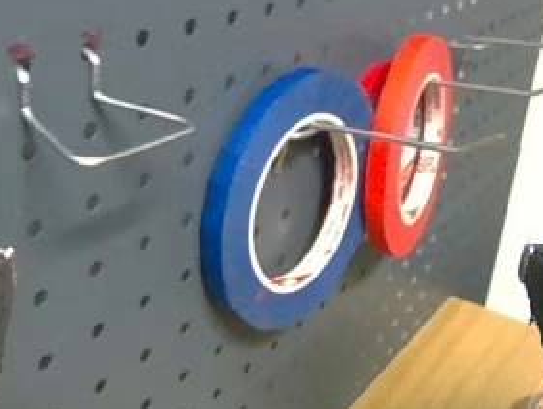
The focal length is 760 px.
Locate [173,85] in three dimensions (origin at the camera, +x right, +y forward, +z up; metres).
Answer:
(-0.033, 0.251, 0.040)

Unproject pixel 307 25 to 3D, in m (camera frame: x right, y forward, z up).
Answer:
(0.014, 0.311, 0.073)

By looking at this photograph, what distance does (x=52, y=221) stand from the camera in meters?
0.22

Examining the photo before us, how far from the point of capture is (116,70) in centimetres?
22.7

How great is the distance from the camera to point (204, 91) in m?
0.27

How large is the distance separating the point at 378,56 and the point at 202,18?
14.5cm

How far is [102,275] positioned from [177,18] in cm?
8.8

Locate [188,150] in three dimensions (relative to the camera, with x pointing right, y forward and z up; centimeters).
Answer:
(-3.0, 26.8, 1.9)

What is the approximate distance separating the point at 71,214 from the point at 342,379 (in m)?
0.29

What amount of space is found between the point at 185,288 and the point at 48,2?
12.9 cm

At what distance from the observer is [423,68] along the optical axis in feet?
1.25

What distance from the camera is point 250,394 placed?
1.210 ft

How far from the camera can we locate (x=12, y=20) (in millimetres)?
190

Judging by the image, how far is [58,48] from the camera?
0.675 ft

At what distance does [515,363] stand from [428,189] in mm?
189

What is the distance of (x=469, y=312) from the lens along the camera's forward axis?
62.1 centimetres

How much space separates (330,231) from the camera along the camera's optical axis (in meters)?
0.37

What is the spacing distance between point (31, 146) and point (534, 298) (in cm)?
14.6

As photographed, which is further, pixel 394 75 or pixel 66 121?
pixel 394 75
